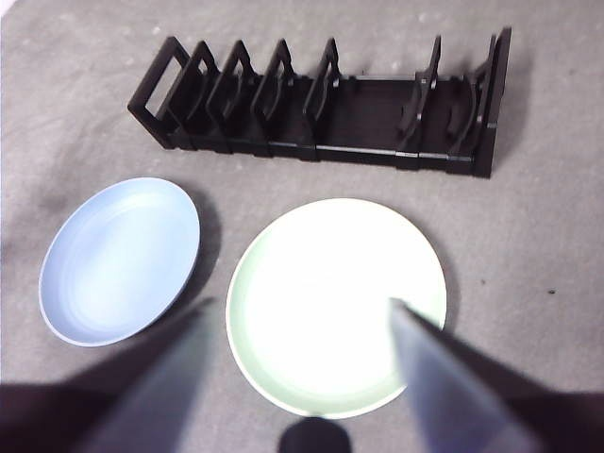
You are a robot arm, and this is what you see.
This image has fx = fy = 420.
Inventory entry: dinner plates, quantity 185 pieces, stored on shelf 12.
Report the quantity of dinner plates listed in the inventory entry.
The entry lists 185 pieces.
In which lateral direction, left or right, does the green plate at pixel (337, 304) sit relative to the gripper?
Right
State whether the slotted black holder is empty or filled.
empty
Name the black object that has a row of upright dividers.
a dish rack
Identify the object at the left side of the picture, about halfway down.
It is a light blue plate.
